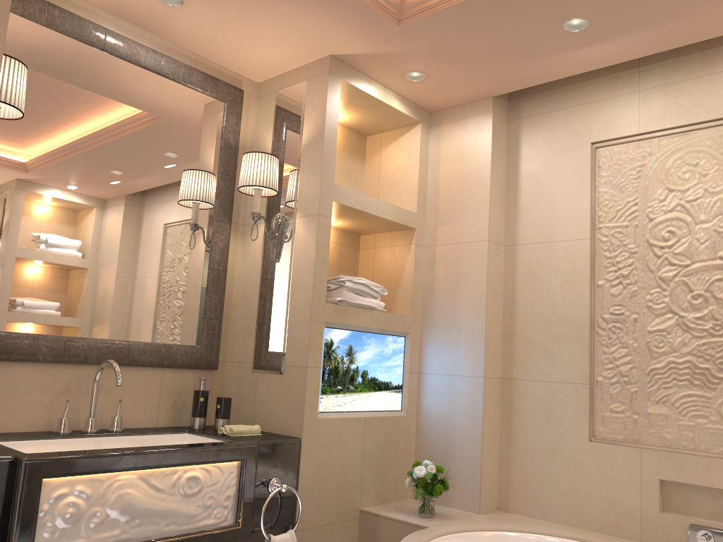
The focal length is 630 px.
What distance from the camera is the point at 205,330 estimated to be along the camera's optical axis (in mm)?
2739

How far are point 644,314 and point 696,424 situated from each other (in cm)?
47

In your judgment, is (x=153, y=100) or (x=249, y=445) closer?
(x=249, y=445)

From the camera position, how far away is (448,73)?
285cm

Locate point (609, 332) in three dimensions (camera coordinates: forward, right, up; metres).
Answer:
(2.69, 1.07, -0.27)

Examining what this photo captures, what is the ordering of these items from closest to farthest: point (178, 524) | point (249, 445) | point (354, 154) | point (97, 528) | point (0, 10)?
point (0, 10) < point (97, 528) < point (178, 524) < point (249, 445) < point (354, 154)

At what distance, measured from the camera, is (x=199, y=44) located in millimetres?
2736

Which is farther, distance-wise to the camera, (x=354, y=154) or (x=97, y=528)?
(x=354, y=154)

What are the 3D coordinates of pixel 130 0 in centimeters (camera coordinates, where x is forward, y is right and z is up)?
(242, -89, 105)

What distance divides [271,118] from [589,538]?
7.47ft

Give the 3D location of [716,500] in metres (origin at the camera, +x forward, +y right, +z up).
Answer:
(2.35, 1.33, -0.86)

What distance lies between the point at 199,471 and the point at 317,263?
94cm

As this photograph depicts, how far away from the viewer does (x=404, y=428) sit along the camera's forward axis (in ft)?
9.86

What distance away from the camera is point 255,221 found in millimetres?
2689

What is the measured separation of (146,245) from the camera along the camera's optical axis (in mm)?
2562

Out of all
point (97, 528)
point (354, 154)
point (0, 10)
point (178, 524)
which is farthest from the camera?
point (354, 154)

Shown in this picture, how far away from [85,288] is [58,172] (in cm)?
44

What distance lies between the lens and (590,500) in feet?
8.57

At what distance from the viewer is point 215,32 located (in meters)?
2.62

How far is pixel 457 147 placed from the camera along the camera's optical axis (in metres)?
3.16

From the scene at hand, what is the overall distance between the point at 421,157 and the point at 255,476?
5.83 ft

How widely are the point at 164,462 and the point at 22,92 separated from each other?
4.09 ft

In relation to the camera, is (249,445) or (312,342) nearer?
(249,445)
